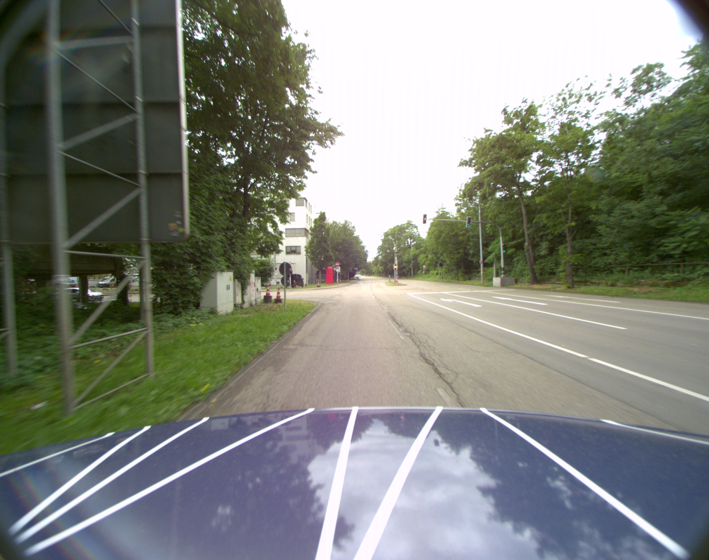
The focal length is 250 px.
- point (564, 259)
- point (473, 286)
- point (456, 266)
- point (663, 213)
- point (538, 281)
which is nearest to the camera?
point (663, 213)

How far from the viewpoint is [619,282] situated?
14722 mm

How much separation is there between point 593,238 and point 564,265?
135 inches

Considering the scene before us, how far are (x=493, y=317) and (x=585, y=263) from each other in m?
13.9

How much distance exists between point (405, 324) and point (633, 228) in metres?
16.4

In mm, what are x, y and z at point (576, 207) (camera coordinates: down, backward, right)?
(-5826, -19387, 17160)

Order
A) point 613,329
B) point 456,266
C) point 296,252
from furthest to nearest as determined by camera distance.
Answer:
1. point 296,252
2. point 456,266
3. point 613,329

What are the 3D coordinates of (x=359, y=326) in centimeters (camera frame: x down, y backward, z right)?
(152, -859, 11)

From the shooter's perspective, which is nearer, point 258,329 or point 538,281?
point 258,329

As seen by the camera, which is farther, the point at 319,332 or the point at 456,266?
the point at 456,266

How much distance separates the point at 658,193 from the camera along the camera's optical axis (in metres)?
12.4

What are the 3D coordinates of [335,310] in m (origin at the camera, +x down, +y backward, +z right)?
(1.48, -13.43, -1.09)

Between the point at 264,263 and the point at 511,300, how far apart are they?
37.1 metres

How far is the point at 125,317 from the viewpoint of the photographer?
10.3 meters

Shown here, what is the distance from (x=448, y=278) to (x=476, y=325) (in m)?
37.8

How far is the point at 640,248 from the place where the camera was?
13.8m

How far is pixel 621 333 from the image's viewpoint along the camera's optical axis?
6351 mm

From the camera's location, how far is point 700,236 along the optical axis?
11.5m

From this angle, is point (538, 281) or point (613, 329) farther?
point (538, 281)

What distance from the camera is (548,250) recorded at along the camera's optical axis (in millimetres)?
19857

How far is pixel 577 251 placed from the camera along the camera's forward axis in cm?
1747

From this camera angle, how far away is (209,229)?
30.4 feet

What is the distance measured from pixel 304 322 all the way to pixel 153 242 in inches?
247
